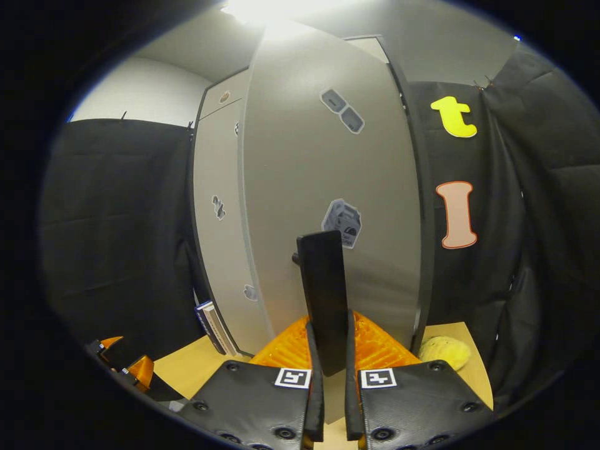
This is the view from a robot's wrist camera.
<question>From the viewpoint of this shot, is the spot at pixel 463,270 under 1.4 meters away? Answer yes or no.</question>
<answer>Yes.</answer>
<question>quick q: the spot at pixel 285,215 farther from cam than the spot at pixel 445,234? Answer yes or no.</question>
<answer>No.</answer>
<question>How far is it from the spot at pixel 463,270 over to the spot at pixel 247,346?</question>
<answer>0.848 meters.</answer>
